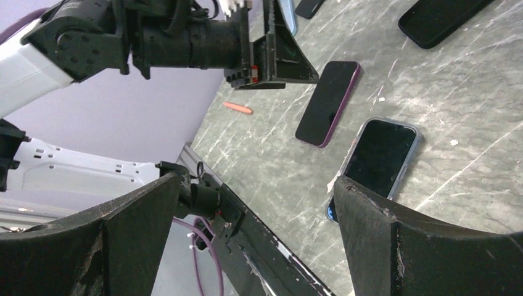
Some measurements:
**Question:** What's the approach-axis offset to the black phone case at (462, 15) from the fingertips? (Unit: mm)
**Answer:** 249 millimeters

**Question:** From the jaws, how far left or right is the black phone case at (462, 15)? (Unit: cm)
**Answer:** 24.3 centimeters right

